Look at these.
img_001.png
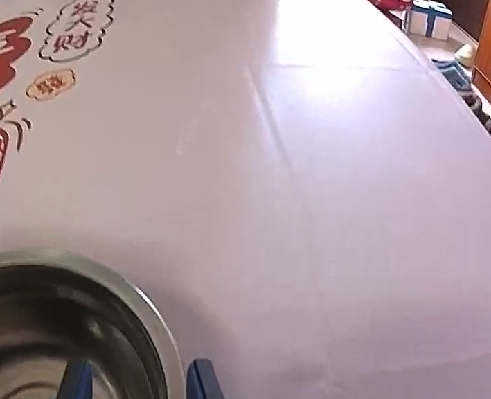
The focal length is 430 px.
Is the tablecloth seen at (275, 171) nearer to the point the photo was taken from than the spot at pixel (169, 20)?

yes

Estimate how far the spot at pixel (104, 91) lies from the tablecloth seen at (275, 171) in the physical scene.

roughly 17.9 centimetres

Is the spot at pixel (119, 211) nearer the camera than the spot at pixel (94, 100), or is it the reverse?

the spot at pixel (119, 211)

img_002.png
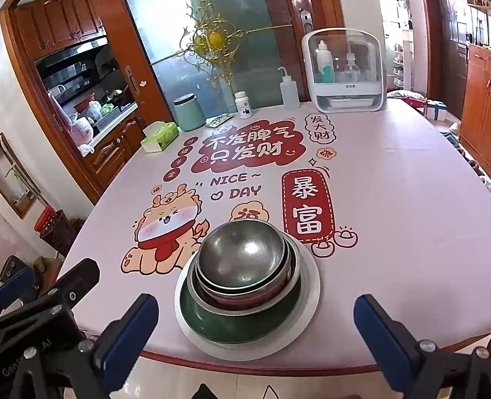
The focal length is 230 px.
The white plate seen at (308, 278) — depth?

roughly 31.1 centimetres

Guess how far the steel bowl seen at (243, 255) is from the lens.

roughly 28.6 centimetres

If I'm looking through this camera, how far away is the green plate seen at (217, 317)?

roughly 25.4 centimetres

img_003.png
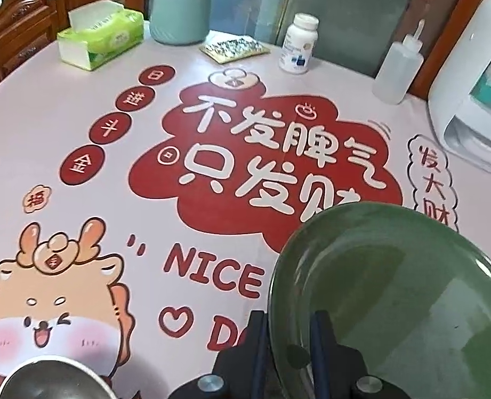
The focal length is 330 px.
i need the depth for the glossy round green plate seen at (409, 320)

roughly 15.3 centimetres

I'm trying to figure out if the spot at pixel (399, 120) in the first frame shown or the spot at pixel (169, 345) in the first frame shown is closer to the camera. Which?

the spot at pixel (169, 345) in the first frame shown

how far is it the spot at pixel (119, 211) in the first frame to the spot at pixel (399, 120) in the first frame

roughly 25.0 centimetres

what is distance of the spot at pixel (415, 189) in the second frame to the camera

roughly 39.5 centimetres

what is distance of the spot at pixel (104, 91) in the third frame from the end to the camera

roughly 36.3 centimetres

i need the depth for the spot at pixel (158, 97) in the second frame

roughly 92.9 centimetres

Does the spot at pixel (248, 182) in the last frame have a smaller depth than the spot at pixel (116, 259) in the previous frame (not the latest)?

yes

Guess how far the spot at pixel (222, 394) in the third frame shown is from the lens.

roughly 7.1 centimetres

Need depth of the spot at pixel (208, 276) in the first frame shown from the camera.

roughly 23.3 centimetres

